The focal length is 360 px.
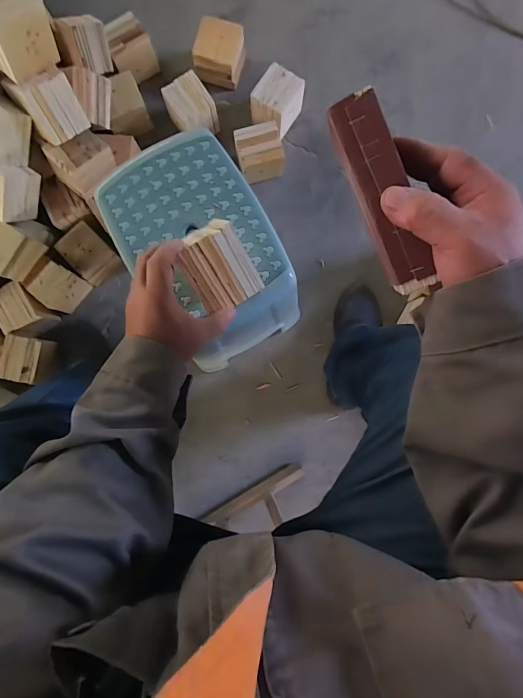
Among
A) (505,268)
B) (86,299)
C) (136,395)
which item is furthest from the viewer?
(86,299)

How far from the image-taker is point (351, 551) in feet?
0.90

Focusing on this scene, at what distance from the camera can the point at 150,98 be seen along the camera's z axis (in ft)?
3.07

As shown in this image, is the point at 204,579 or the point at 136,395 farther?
the point at 136,395

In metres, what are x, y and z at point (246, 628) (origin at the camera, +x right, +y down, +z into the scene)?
(-0.008, 0.144, 0.187)

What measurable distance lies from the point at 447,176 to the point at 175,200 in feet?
1.33

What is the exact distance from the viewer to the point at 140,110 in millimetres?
838

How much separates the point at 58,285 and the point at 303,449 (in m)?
0.64

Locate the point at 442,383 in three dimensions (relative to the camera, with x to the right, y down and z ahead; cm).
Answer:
(14.1, 2.7, 28.3)

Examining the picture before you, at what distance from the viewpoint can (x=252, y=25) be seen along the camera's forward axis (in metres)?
0.90

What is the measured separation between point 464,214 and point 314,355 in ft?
1.96

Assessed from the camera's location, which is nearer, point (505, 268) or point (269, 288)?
point (505, 268)

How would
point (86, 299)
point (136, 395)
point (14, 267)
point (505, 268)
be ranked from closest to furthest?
1. point (505, 268)
2. point (136, 395)
3. point (14, 267)
4. point (86, 299)

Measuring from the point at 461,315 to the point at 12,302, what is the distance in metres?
0.86

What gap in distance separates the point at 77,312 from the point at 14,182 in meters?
0.29

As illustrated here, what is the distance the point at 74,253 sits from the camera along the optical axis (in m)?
0.79

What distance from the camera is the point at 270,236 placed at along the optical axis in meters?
0.55

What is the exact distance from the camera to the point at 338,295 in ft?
2.78

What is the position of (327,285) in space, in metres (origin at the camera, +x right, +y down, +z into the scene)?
(0.155, -0.148, 0.851)

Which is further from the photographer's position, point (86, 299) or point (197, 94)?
point (86, 299)

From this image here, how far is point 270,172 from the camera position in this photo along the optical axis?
0.83m

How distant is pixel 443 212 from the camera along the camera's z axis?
0.787 feet

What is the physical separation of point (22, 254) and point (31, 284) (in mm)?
64
